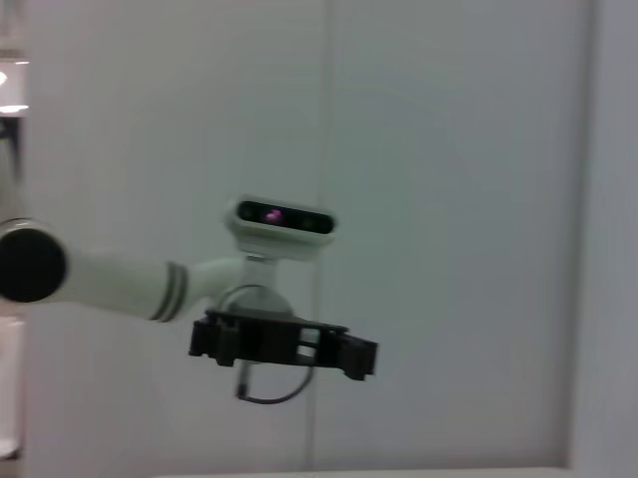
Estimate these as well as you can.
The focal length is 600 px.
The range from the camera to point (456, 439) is 86.1 centimeters.
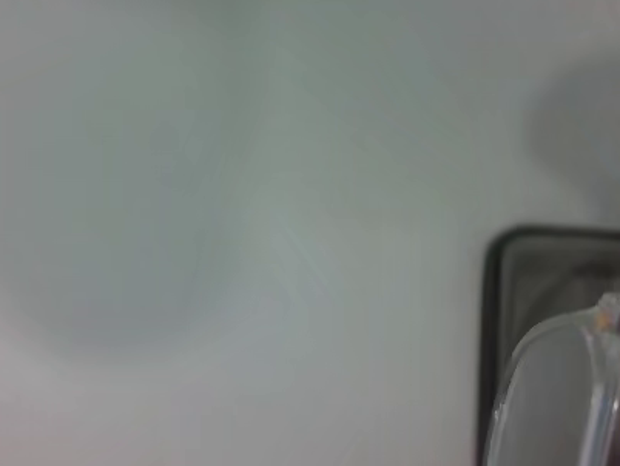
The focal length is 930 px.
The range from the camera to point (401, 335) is 26.7 centimeters.
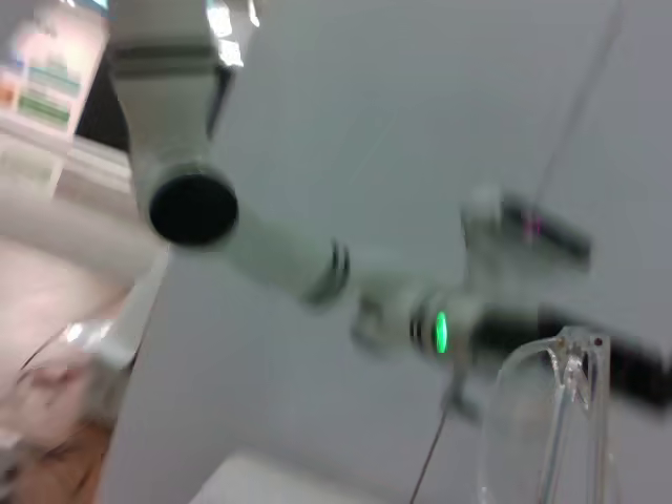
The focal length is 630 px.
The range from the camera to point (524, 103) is 69.7 centimeters.
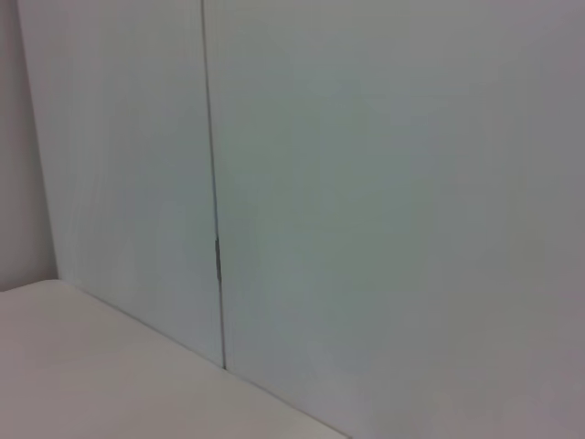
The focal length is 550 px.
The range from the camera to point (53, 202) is 86.2 centimeters.
